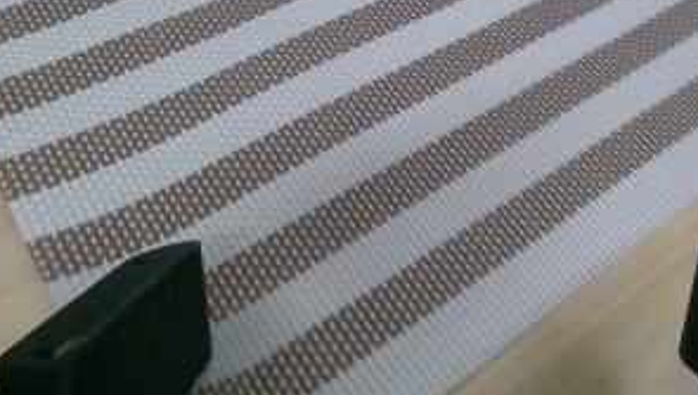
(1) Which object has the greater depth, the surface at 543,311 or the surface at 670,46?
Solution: the surface at 670,46
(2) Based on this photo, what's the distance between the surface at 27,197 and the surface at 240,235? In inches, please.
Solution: 1.9 inches
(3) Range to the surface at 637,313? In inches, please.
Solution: 4.3 inches
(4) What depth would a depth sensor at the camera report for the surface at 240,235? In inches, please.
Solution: 4.6 inches
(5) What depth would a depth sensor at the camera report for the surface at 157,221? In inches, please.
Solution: 4.7 inches
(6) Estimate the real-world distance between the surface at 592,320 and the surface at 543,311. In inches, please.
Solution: 0.5 inches
